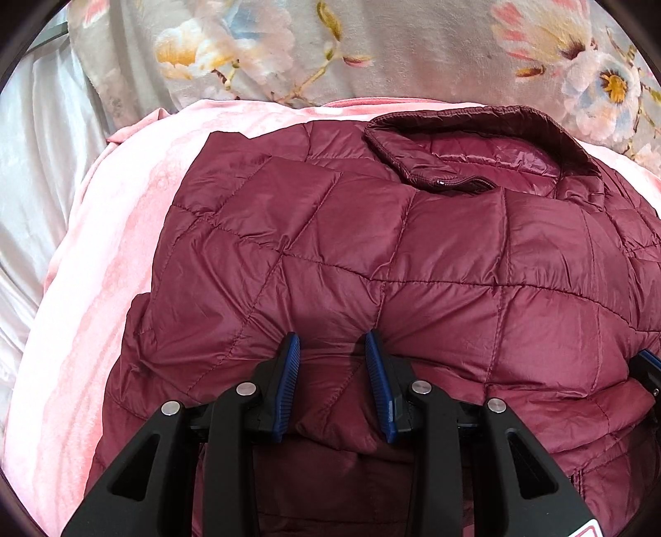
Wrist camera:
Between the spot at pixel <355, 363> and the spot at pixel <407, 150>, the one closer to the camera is the spot at pixel <355, 363>.
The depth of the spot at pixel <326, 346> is 11.9cm.
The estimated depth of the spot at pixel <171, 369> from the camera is 10.8cm.
